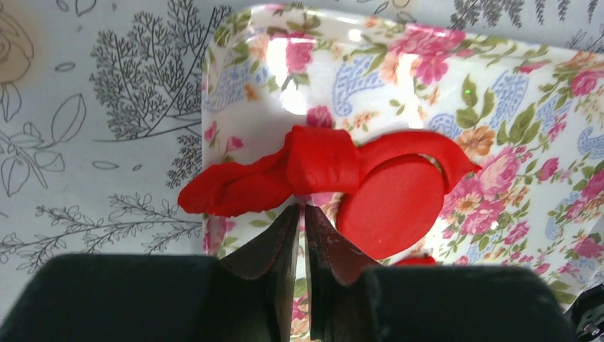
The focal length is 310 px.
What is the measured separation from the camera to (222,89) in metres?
0.116

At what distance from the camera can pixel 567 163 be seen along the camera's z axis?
191mm

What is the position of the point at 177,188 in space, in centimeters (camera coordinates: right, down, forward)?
(-5.5, 0.6, 13.3)

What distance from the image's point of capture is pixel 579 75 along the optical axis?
0.528 ft

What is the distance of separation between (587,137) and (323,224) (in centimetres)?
18.7

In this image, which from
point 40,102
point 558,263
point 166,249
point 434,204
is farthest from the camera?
point 558,263

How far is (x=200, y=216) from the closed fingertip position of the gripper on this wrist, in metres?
0.046

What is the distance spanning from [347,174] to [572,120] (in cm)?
14.7

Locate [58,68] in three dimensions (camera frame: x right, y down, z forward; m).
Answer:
(-0.082, -0.036, 0.101)

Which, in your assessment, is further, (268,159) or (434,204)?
(434,204)

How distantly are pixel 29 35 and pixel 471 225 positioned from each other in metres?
0.231

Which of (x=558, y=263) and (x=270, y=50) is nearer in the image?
(x=270, y=50)

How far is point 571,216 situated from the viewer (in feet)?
0.728

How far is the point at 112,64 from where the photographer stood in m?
0.105

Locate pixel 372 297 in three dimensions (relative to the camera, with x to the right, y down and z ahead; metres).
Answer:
(0.007, 0.013, 0.033)

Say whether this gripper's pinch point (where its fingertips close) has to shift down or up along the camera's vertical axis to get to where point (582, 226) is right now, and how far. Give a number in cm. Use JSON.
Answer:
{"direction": "down", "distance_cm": 2.2}

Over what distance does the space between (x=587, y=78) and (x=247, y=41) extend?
7.13 inches

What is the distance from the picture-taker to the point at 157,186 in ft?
0.428

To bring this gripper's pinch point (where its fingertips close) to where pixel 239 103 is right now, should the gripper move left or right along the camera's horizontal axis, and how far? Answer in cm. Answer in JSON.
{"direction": "left", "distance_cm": 2.4}

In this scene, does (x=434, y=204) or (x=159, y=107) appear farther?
(x=434, y=204)

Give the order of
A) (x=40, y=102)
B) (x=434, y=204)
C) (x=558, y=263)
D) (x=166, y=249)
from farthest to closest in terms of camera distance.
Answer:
(x=558, y=263) → (x=434, y=204) → (x=166, y=249) → (x=40, y=102)

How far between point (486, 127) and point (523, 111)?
0.074 ft

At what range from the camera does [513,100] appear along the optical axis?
157 millimetres

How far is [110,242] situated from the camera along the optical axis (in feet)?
0.448

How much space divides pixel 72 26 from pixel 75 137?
3.8cm

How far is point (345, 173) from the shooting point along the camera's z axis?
0.130 meters

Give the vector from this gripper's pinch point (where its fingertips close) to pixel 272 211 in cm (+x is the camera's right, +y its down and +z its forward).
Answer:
(-1.3, 0.0, 0.2)
